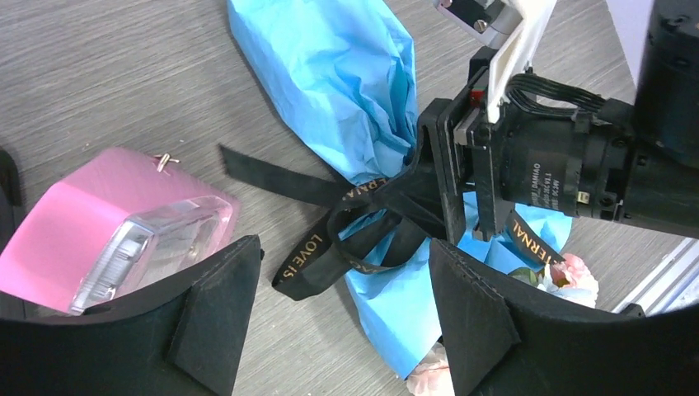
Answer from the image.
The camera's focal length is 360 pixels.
How far to the left or right of where the gripper is pointing is the blue paper wrap @ (328, 49)? Reply in plain English.
Answer:
The sideways correction needed to align the end effector with the blue paper wrap @ (328, 49) is 1.3 cm to the left.
How far to the left or right of where the gripper is pointing is the pink case @ (68, 245)? Reply in plain English.
Answer:
The sideways correction needed to align the end effector with the pink case @ (68, 245) is 8.8 cm to the left.
How far to the left or right of where the gripper is pointing is the pink metronome @ (129, 220)? Reply in plain English.
Answer:
The sideways correction needed to align the end effector with the pink metronome @ (129, 220) is 7.3 cm to the left.
gripper pushed 40 cm where it points... still short of the blue paper wrap @ (328, 49)? Write 1 for yes and 0 for no.
Answer:
0
How far away from the viewer does the pink case @ (68, 245) sit? Reply in plain English.
Answer:
The distance between the camera and the pink case @ (68, 245) comes out to 11.5 cm.
